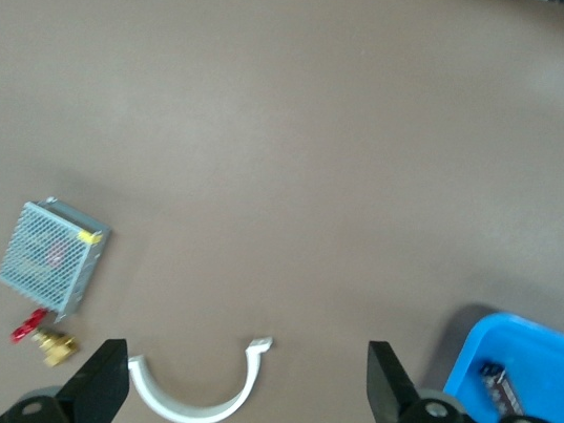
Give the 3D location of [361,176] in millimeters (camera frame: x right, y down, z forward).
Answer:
(95, -42, 488)

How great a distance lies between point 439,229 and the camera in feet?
1.582

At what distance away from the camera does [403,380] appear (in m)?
0.121

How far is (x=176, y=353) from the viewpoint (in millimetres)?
529

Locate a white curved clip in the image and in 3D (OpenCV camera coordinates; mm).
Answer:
(196, 415), at (-108, 260, 515)

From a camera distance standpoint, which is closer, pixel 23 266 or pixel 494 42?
pixel 494 42

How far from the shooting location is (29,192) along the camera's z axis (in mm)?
537

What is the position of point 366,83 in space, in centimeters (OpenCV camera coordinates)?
(9.9, -15.1, 48.1)

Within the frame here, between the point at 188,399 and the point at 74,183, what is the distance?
1.058 ft

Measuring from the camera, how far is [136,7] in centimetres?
50.5

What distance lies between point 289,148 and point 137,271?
25.4 cm

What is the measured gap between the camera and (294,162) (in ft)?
1.627

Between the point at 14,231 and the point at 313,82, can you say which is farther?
the point at 14,231

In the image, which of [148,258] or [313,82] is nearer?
[313,82]

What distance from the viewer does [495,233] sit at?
1.561 feet

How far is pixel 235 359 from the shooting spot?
1.705ft

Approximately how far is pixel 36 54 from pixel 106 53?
0.099 meters

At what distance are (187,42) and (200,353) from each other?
1.296ft
